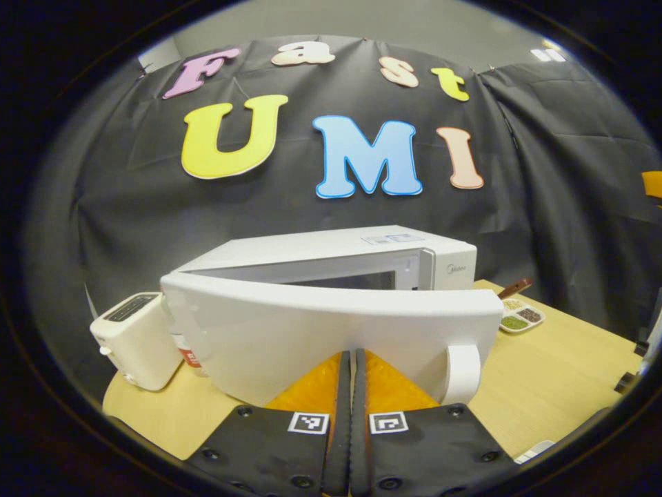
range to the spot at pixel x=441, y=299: 5 in
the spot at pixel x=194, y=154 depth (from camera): 21 in
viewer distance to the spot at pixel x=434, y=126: 27 in
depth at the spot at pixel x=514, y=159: 30 in
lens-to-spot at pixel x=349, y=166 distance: 26 in
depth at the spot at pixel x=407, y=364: 5 in
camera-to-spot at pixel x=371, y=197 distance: 26 in
